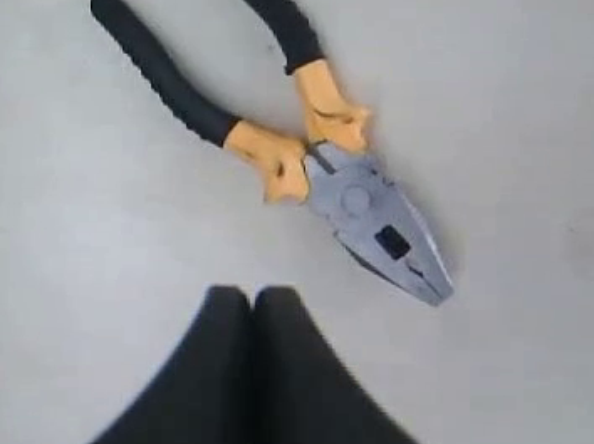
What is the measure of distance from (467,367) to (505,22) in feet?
0.377

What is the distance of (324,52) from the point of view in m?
0.277

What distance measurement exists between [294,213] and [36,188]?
9.2cm

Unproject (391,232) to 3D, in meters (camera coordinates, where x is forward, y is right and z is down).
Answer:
(0.267, 0.030, 0.003)

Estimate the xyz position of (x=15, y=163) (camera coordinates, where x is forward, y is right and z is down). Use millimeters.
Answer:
(286, -99, -20)

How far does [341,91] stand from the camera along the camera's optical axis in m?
0.279

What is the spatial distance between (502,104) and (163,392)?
0.704 feet

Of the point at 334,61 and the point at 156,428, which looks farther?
the point at 334,61

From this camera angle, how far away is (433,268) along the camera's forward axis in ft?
0.881

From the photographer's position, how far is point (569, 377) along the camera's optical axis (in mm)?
286

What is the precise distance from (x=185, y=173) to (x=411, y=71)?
84 millimetres

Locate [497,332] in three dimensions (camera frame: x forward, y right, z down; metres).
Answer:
(0.286, 0.065, 0.036)

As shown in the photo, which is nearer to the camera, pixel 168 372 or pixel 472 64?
pixel 168 372

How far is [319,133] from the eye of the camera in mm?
266

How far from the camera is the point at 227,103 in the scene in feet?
0.920

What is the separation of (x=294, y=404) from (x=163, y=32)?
21.5 centimetres

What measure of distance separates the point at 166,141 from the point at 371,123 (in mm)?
70

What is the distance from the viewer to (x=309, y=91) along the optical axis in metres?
0.262

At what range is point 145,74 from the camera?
26.8cm

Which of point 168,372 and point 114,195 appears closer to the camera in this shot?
point 168,372

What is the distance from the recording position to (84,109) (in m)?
0.283
